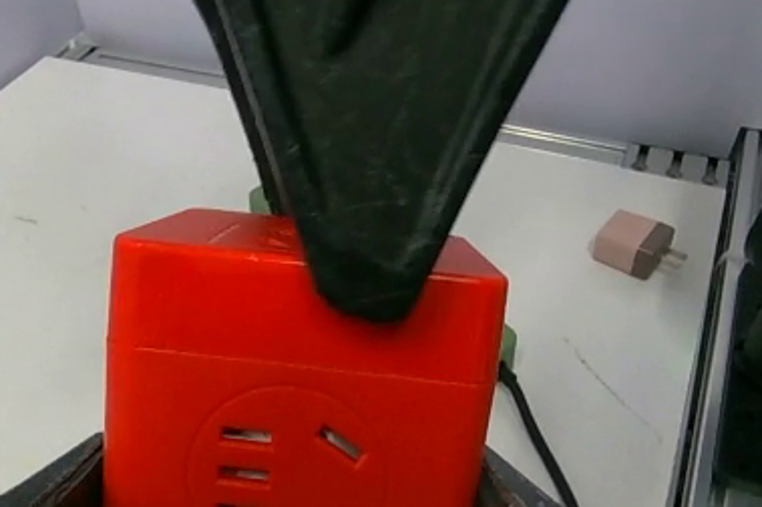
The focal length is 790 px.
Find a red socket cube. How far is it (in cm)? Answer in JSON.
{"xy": [294, 439], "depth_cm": 11.8}
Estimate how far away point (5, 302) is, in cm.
59.3
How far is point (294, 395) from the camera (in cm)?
11.6
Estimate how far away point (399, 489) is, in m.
0.119
